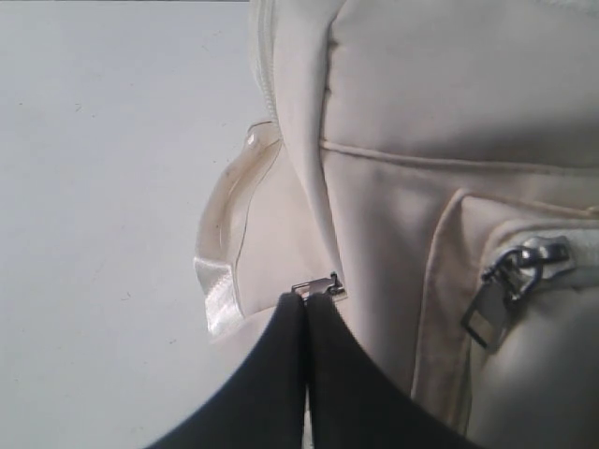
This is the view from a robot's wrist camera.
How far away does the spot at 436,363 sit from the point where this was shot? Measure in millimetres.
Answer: 137 millimetres
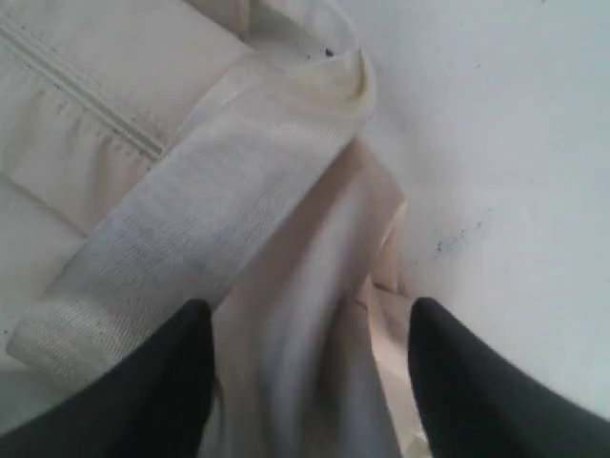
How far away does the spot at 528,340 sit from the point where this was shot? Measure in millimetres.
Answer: 202 millimetres
